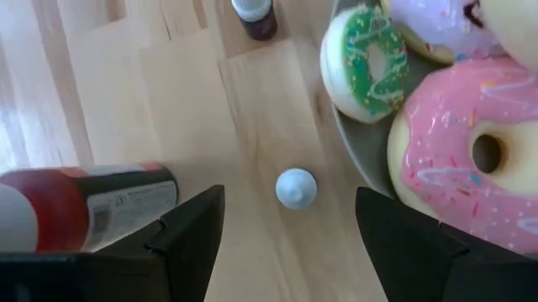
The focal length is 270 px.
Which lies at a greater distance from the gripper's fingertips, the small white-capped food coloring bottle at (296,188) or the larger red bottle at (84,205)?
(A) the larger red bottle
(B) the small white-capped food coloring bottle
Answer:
(A)
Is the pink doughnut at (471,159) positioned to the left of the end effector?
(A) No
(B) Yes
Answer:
(A)
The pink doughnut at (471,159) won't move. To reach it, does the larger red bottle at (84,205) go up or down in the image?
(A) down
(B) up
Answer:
(B)
